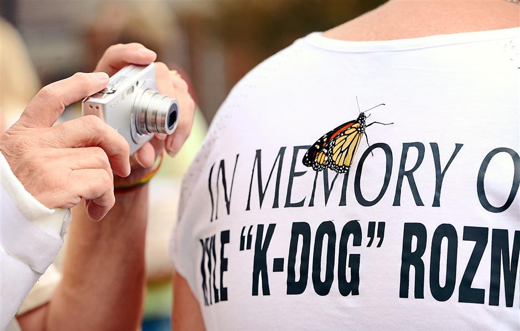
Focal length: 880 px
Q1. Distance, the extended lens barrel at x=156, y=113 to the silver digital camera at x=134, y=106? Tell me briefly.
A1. Somewhere around 1.9cm.

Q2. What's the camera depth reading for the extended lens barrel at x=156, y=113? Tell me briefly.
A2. It's roughly 74.7cm from the lens.

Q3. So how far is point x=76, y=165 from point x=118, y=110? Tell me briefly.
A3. My estimate is 7.4cm.

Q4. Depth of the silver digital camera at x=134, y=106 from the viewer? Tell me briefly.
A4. The silver digital camera at x=134, y=106 sits about 74.1cm away.

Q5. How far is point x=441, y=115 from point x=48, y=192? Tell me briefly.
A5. About 31.8cm, straight-line.

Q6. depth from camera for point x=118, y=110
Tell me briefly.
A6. That's 71.7cm.

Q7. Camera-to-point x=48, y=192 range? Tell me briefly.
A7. Looks like 64.8cm.

